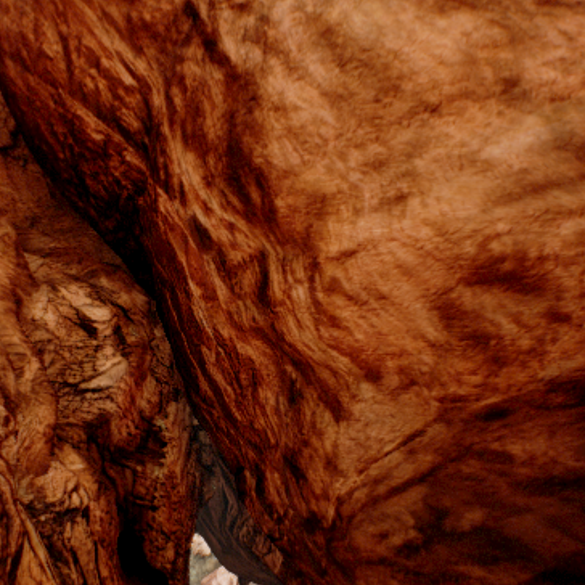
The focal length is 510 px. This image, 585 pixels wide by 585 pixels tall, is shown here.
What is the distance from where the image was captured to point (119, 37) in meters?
11.3

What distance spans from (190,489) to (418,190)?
1141 cm

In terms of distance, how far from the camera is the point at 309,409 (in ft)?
33.6

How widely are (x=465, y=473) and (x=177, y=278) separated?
788 centimetres

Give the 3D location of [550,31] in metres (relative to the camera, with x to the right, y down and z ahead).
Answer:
(3.56, -3.58, 8.12)

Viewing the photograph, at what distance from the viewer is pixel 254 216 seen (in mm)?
9691

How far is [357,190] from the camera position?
28.1 feet

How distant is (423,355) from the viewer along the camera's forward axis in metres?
9.06

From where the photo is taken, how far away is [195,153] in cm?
1033

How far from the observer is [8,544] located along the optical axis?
7.26 meters

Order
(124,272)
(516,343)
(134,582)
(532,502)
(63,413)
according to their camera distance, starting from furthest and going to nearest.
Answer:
(124,272) → (134,582) → (63,413) → (532,502) → (516,343)

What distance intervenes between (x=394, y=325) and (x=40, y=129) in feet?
42.3

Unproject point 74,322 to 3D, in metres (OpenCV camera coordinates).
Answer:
(-5.52, 0.79, 12.50)

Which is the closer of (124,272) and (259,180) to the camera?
(259,180)

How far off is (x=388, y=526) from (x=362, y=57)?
823 cm

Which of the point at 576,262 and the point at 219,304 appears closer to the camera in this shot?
the point at 576,262

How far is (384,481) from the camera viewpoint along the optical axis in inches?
386

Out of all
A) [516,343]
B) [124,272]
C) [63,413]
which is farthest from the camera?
[124,272]

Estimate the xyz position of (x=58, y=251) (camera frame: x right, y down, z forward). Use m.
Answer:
(-6.77, -1.13, 14.47)

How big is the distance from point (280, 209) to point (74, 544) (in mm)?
7365

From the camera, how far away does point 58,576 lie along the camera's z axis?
27.0ft

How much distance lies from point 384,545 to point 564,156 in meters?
7.57

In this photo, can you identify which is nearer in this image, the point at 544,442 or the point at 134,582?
the point at 544,442
